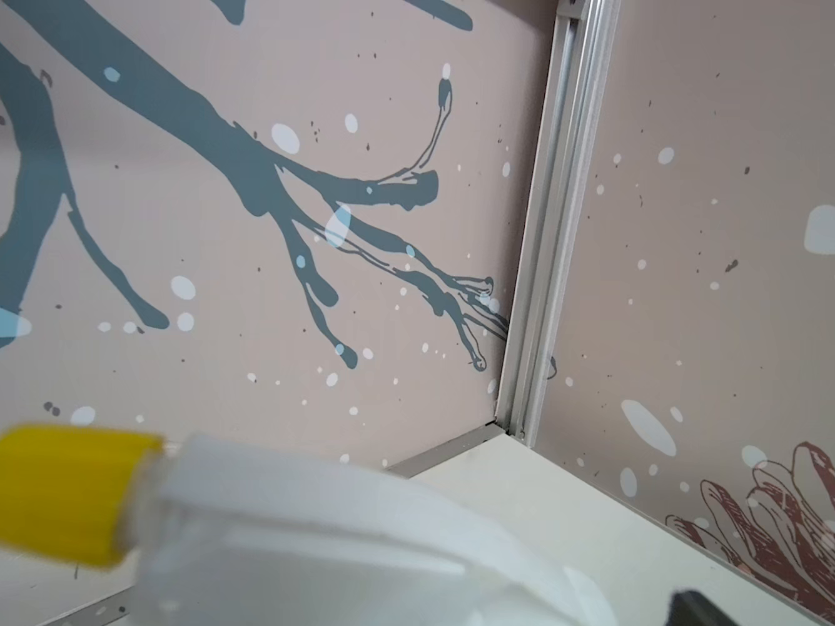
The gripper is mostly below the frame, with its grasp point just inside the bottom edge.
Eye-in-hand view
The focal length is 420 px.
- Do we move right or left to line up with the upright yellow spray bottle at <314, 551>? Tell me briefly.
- I'd say left.
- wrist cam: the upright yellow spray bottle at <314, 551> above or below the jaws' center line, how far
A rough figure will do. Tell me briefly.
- The upright yellow spray bottle at <314, 551> is 47 mm up.
